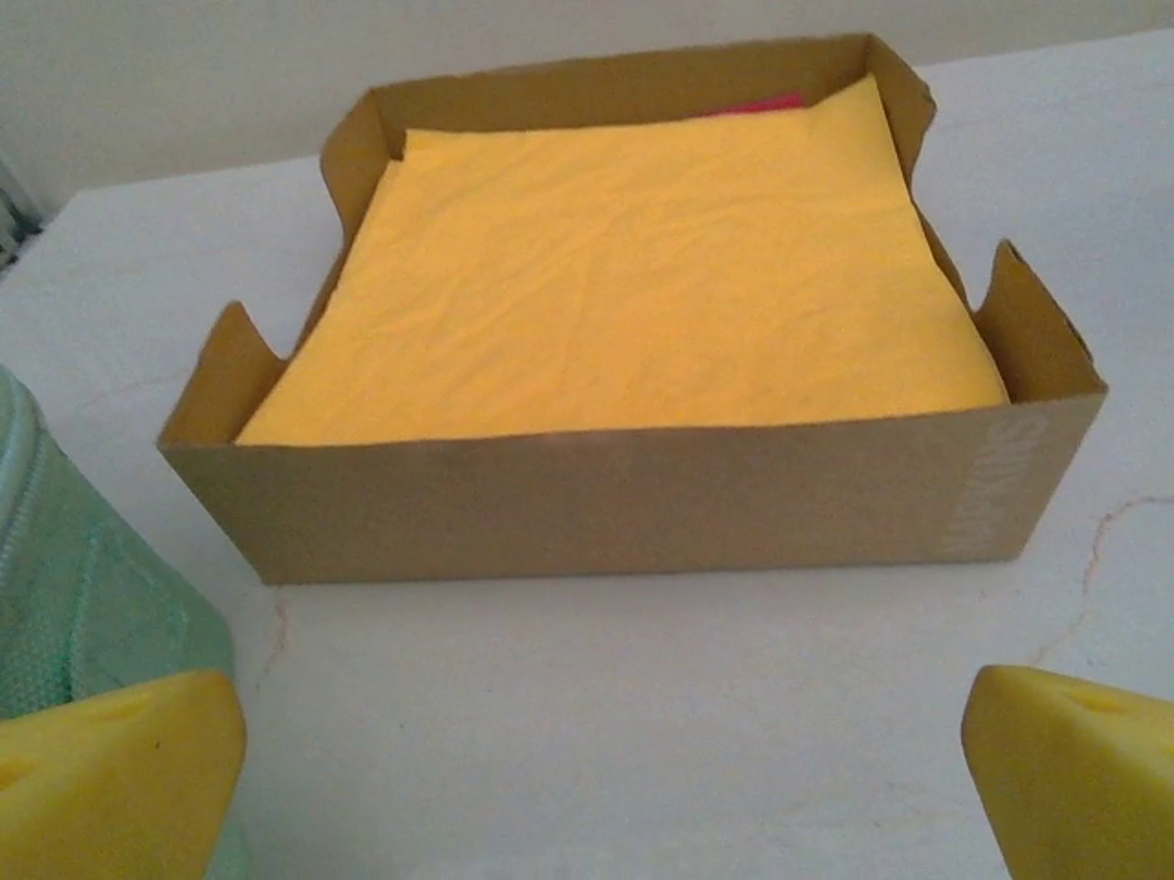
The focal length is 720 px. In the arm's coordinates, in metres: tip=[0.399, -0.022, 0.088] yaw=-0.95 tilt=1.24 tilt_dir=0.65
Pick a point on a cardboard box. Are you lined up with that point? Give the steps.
Cardboard box: pixel (956, 486)
Spot straight below the gripper: (634, 868)
Gap right in the picture ≈ 0.077 m
Gap up in the picture ≈ 0.064 m
Picture right, in the arm's axes = (cos(yaw), sin(yaw)) = (cos(-0.95), sin(-0.95)) = (0.582, -0.813)
Picture up, in the arm's axes = (-sin(yaw), cos(yaw)) = (0.813, 0.582)
Move = gap right × picture right + gap up × picture up = 0.077 × (0.582, -0.813) + 0.064 × (0.813, 0.582) = (0.097, -0.025) m
New position = tip + move = (0.399, -0.022) + (0.097, -0.025) = (0.496, -0.047) m
Distance to move = √(0.097² + (-0.025)²) = 0.100 m
Lined up (within 0.02 m)? 0.100 ≥ 0.02, so no
